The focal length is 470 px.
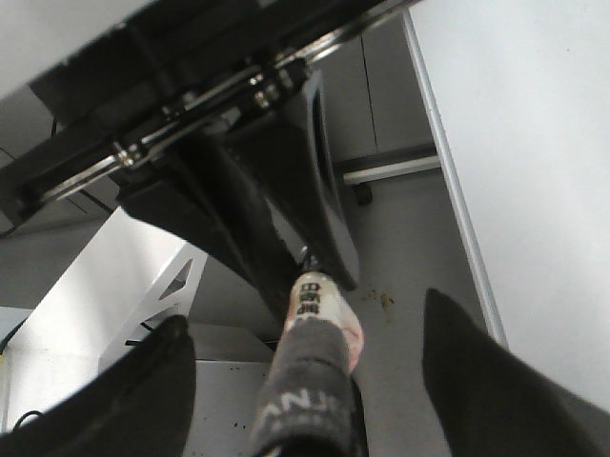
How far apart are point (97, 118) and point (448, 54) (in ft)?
1.503

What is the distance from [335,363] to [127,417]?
0.155ft

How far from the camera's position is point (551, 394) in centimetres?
7.5

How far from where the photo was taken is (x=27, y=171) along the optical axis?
0.150m

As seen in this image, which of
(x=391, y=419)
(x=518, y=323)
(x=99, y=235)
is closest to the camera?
(x=518, y=323)

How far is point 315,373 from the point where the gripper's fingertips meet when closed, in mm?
17

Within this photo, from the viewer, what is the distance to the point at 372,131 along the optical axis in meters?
1.109

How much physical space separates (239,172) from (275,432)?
0.086 m

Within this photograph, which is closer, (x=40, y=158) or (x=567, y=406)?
(x=567, y=406)

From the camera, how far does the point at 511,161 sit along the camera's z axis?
0.401 metres

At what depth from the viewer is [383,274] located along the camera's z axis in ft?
3.767

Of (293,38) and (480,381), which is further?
(293,38)

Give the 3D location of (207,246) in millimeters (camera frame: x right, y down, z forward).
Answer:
(-30, 9, 150)

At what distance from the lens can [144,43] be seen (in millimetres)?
102

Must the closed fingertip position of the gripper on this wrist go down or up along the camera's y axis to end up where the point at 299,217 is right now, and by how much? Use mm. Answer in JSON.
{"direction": "up", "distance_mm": 32}

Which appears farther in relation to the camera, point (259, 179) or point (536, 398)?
point (259, 179)

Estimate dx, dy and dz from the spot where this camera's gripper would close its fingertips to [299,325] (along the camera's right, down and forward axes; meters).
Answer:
(-0.004, -0.004, 0.007)

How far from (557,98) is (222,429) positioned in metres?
0.571

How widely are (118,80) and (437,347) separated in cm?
9.3

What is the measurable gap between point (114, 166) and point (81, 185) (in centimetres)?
2.3

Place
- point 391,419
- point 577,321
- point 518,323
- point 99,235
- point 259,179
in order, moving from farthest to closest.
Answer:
1. point 391,419
2. point 99,235
3. point 518,323
4. point 577,321
5. point 259,179

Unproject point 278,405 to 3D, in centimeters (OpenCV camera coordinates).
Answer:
(-0.5, 3.7, 9.4)

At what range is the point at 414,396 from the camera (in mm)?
1003

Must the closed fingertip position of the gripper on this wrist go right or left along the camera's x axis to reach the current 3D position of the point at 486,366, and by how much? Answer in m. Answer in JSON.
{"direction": "right", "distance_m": 0.030}

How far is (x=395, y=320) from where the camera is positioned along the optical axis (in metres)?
1.090

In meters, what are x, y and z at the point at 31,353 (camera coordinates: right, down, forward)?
(-0.296, 0.149, 0.518)

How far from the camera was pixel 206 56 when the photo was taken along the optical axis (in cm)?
10.7
